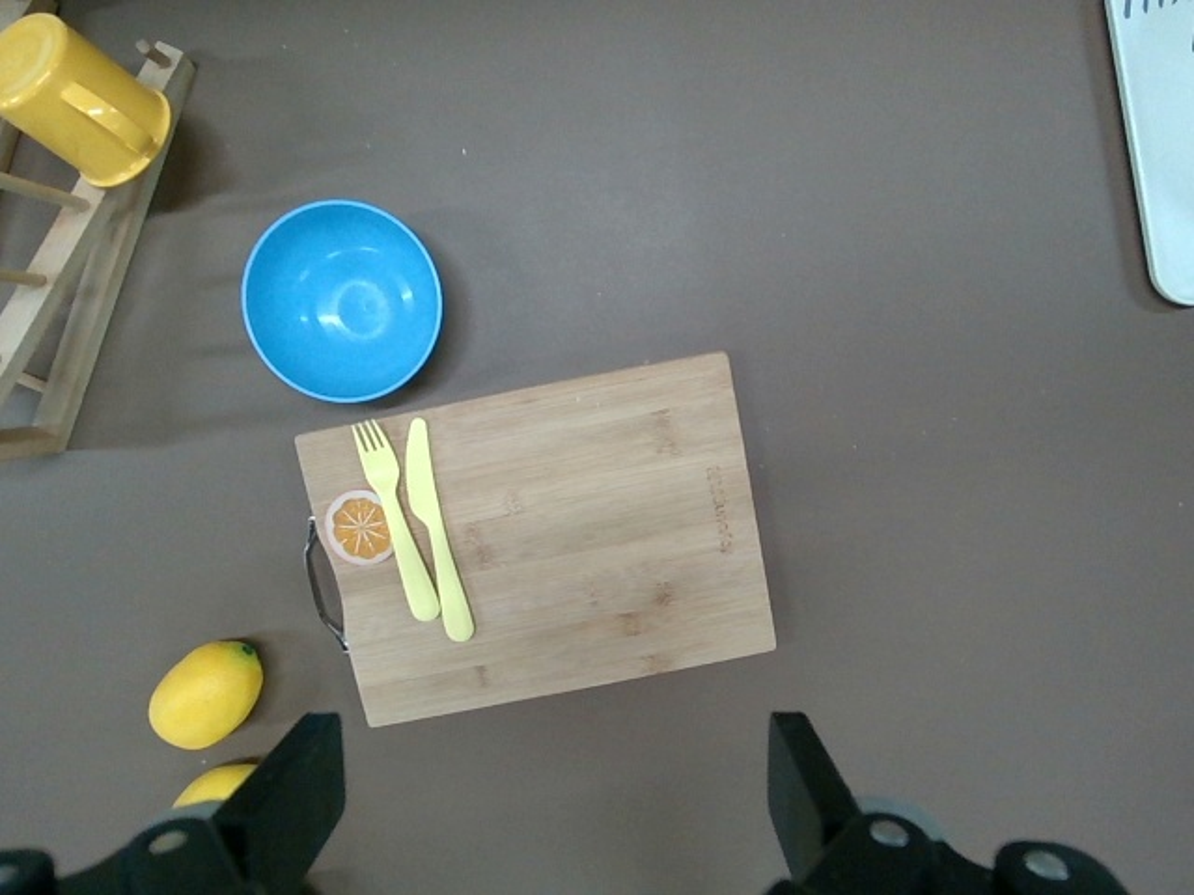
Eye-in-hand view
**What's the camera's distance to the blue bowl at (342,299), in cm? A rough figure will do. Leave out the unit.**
53

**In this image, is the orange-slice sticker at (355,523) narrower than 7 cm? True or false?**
true

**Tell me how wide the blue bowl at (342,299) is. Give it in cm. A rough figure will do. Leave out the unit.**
13

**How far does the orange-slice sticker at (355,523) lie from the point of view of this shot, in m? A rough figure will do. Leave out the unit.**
0.54

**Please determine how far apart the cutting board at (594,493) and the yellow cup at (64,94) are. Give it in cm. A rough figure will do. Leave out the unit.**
41

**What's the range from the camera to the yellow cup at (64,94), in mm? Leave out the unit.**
408

